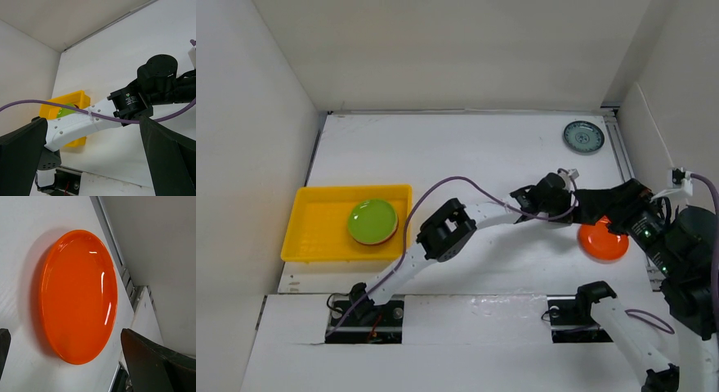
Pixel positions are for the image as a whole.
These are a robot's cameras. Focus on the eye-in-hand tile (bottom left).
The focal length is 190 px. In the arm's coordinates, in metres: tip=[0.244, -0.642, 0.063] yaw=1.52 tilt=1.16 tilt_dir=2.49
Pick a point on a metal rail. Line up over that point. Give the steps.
Metal rail: at (128, 285)
Where the gripper would land: (40, 329)
Gap right in the picture ≈ 0.280 m
Gap up in the picture ≈ 0.065 m
Picture right, in the arm's axes = (cos(yaw), sin(yaw)) = (cos(1.52), sin(1.52)) = (0.051, 0.999)
Picture up, in the arm's axes = (-sin(yaw), cos(yaw)) = (-0.999, 0.051)
Move = gap right · picture right + gap up · picture up = 0.280 · (0.051, 0.999) + 0.065 · (-0.999, 0.051) = (-0.051, 0.283) m
Goal = tip + move = (0.244, -0.642) + (-0.051, 0.283) = (0.193, -0.359) m
Length of the move = √((-0.051)² + 0.283²) = 0.288 m
Lined up already (within 0.02 m)? 0.288 ≥ 0.02, so no
